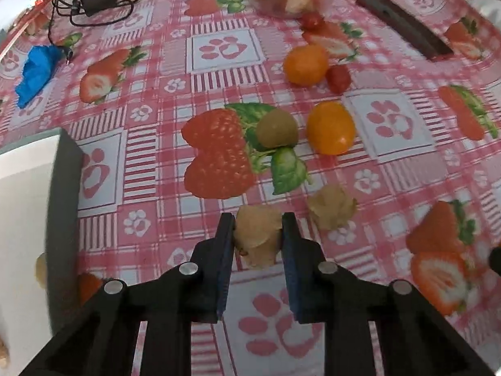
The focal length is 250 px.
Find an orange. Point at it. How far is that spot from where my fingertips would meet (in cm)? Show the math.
Where the fingertips would meet: at (255, 223), depth ≈ 13.1 cm
Orange: at (331, 125), depth ≈ 15.1 cm
Forward = object depth - fingertip depth = 15.1 - 13.1 = 2.0 cm
Right of the fingertips ≈ 4.7 cm
Down from the fingertips ≈ -5.5 cm
Straight-line distance = √(forward² + right² + down²) = √(2.0² + 4.7² + (-5.5)²) = 7.5 cm
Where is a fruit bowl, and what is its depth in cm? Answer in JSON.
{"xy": [281, 3], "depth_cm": 24.6}
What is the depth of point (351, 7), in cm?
30.0
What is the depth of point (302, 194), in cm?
15.6
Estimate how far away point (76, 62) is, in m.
0.243
